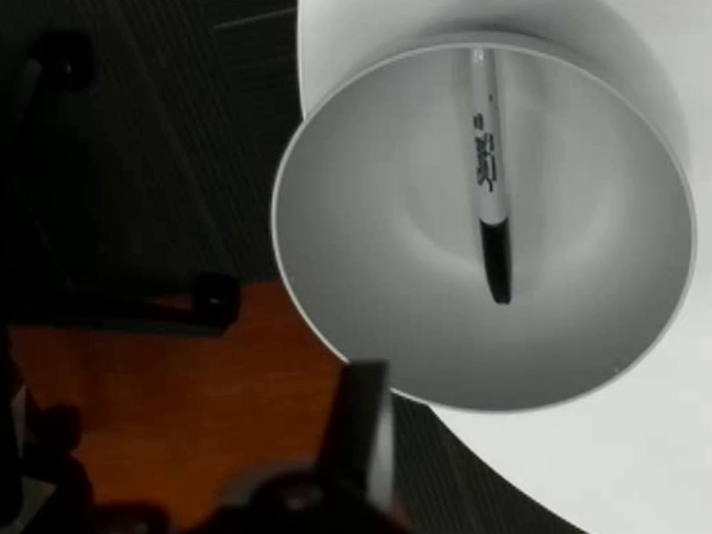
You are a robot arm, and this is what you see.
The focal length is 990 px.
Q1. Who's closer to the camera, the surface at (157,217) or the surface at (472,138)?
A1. the surface at (472,138)

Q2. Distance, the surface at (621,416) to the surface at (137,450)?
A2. 117.1 centimetres

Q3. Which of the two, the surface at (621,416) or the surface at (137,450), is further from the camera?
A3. the surface at (137,450)

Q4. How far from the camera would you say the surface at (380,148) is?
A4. 45.7 centimetres

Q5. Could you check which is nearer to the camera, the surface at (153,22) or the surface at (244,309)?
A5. the surface at (153,22)

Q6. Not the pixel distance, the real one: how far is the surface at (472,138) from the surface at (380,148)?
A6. 4.2 centimetres

